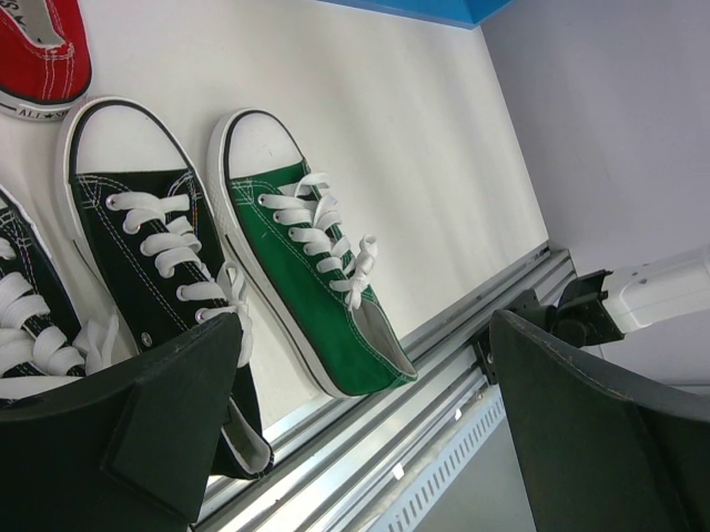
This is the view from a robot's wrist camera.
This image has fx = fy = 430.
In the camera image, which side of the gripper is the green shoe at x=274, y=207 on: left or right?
left
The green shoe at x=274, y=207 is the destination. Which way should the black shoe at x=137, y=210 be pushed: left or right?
right
